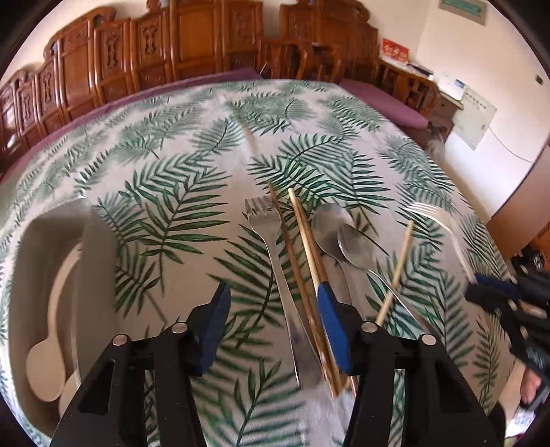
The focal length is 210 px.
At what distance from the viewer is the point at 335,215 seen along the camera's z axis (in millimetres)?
186

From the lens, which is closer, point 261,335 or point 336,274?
point 261,335

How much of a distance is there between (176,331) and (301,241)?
135 millimetres

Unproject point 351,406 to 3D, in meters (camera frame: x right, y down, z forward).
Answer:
(0.057, 0.127, 0.109)

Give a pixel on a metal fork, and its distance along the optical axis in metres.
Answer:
(275, 254), 0.176 metres

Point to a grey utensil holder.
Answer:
(55, 241)

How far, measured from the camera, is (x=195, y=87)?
0.413 meters

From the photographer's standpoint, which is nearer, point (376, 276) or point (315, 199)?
point (376, 276)

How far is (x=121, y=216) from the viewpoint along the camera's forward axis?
0.183 metres

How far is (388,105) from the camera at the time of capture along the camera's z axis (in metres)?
0.755

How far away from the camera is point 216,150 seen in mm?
254

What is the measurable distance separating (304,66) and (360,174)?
52.3cm

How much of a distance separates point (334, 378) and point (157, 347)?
0.122 m

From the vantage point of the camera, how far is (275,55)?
65.9 cm

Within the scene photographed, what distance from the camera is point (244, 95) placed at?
1.240 feet

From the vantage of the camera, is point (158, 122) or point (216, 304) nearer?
point (216, 304)

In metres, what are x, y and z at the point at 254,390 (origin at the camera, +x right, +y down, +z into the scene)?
(-0.014, 0.107, 0.116)

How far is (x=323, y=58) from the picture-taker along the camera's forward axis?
0.574 metres

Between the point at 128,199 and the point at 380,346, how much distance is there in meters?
0.258
